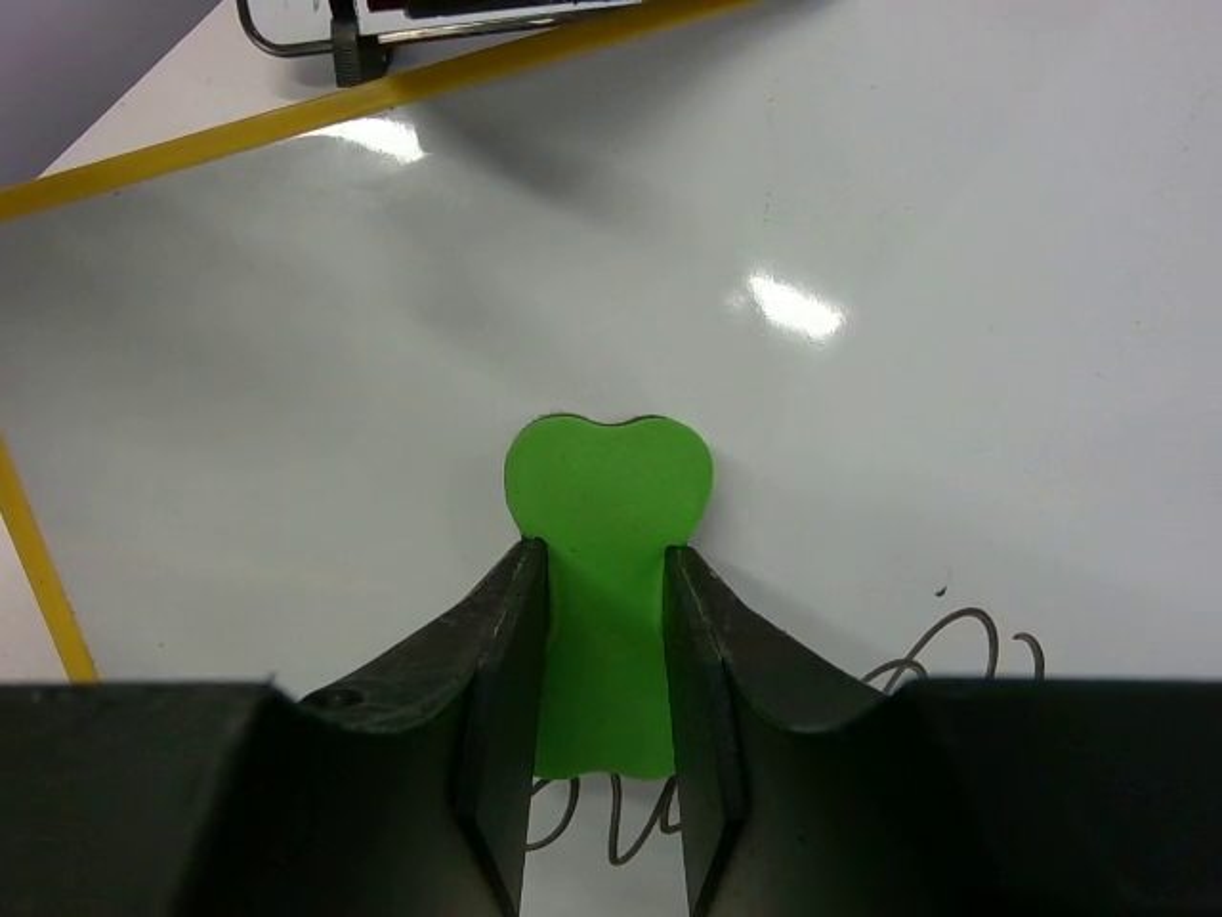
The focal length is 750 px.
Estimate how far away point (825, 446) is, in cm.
16.9
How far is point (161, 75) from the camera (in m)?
0.42
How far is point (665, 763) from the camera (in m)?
0.14
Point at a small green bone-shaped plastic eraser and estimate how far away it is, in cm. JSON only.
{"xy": [613, 495], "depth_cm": 14.2}
